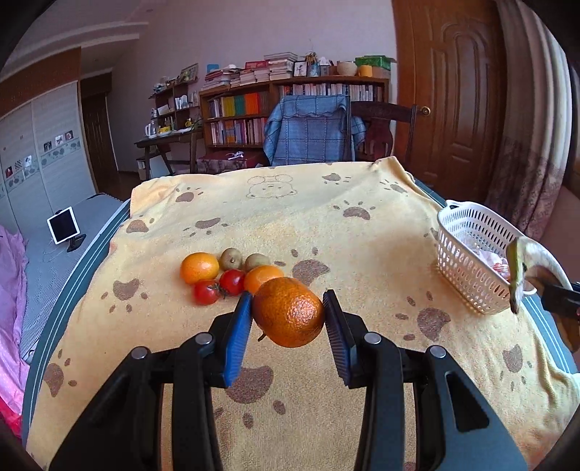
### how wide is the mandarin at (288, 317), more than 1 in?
Yes.

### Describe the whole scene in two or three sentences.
A pale yellow cloth with paw prints covers a large surface in a home interior, with a small group of fruit and tomatoes in the middle and a white basket on the right. A black gripper holds an orange fruit in the foreground, and part of another black gripper shows at the right edge. Behind are a chair draped with blue plaid cloth, bookshelves, a wooden door and a bed with a tablet-like device on it.

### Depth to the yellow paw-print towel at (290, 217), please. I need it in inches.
13

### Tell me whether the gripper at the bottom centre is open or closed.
Partly open, closed around an object

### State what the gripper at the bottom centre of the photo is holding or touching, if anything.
It is holding a round orange fruit between its two fingers.

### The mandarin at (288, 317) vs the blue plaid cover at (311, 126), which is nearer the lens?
mandarin

